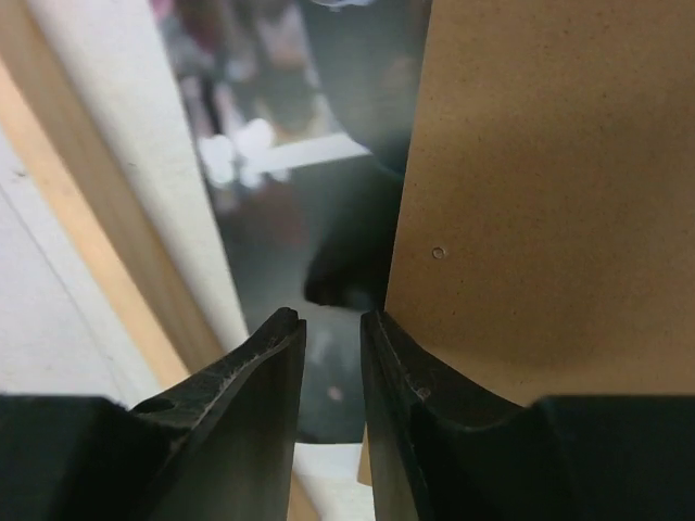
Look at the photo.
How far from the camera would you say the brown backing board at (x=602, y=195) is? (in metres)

0.124

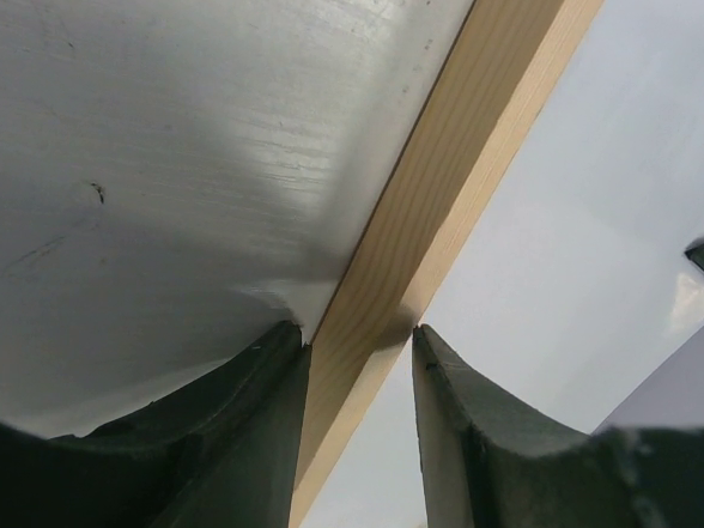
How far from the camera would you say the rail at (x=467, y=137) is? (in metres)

0.119

